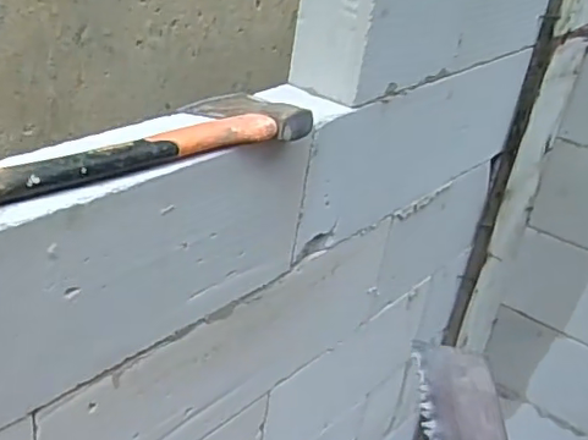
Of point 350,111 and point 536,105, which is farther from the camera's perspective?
point 536,105

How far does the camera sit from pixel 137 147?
57.5 centimetres

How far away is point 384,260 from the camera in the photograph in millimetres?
1072

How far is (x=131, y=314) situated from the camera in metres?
0.642

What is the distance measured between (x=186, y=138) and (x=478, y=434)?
13.32 inches

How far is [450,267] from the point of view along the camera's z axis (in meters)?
1.338

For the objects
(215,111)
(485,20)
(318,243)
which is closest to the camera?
(215,111)

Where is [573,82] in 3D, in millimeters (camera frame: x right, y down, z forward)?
(511, -255, 1319)

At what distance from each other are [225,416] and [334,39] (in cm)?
48.6

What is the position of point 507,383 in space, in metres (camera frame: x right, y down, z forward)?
(0.497, 0.383, 1.689)

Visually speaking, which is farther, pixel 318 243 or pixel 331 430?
pixel 331 430

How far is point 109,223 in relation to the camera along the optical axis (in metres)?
0.570

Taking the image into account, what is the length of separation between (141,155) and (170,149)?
3.1 cm

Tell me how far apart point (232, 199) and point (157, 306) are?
0.131 m

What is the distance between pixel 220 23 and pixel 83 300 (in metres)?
0.537

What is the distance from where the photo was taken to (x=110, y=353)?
2.118 ft

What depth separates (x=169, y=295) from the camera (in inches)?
26.48

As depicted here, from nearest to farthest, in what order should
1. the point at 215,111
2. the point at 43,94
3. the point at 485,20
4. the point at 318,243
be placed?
the point at 215,111
the point at 43,94
the point at 318,243
the point at 485,20

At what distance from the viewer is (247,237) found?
2.446 feet

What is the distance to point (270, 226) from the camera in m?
0.778

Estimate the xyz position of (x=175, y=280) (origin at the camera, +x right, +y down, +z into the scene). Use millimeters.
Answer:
(-119, 60, 670)

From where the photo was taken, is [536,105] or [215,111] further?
[536,105]

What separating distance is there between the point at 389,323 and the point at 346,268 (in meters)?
0.255
